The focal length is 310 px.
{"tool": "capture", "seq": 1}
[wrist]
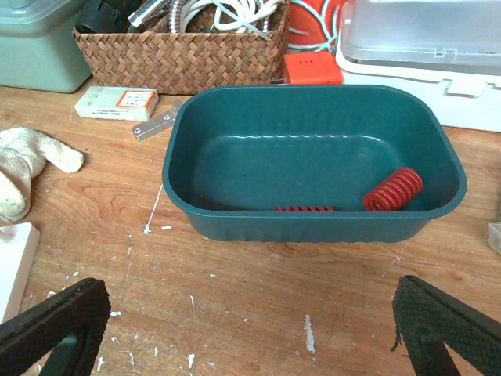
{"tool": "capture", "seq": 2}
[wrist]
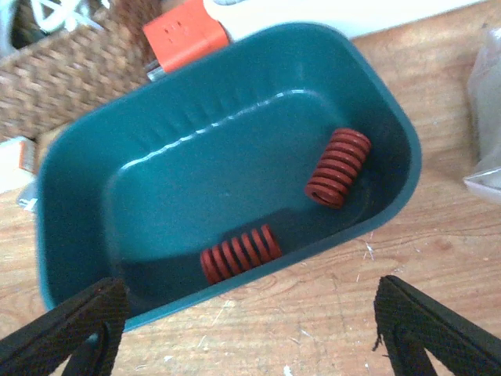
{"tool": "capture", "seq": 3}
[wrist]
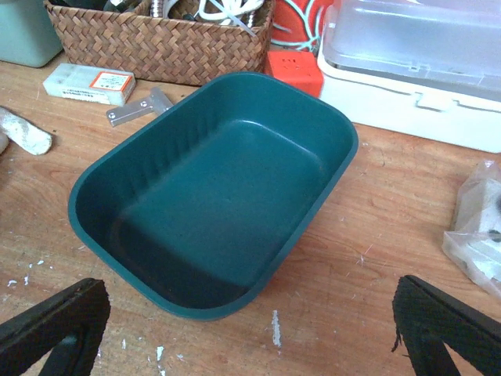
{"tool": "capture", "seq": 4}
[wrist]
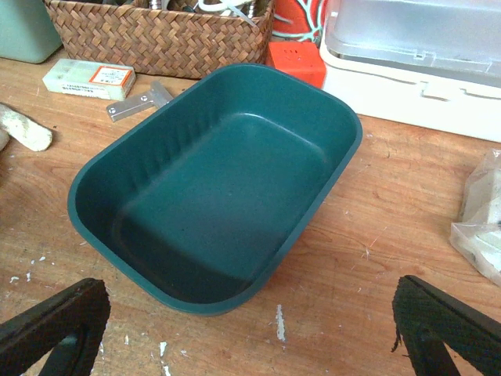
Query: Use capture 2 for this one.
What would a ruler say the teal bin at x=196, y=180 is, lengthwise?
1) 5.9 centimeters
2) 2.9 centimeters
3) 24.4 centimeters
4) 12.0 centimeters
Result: 3
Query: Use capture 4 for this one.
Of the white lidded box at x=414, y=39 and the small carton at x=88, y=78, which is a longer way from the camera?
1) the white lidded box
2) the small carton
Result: 2
